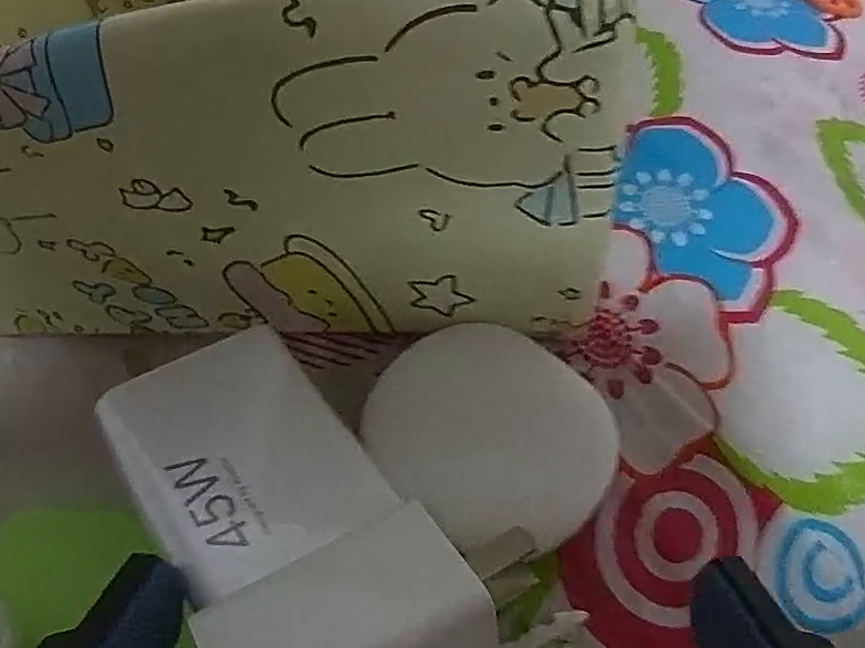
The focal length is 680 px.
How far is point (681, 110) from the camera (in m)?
0.205
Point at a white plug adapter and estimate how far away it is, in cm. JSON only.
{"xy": [341, 646], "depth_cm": 9.8}
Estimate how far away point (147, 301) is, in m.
0.160
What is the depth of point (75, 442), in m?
0.168
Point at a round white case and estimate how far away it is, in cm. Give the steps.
Location: (488, 461)
Endpoints: (405, 351), (583, 524)
Apparent size = sqrt((583 - 405)^2 + (524 - 351)^2) = 248 px
Physical size ≈ 5.4 cm
Distance from the camera = focal length * physical size / apparent size = 680 * 5.4 / 248 = 14.8 cm
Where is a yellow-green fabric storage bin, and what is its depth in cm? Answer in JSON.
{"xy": [221, 152], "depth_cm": 11.4}
